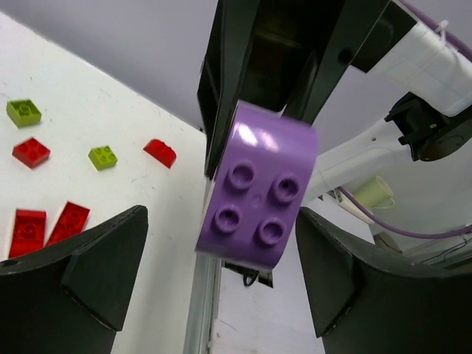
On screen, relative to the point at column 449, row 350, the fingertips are higher.
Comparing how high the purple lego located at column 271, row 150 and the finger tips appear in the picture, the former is higher.
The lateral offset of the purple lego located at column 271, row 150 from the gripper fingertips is 0.020 metres right.
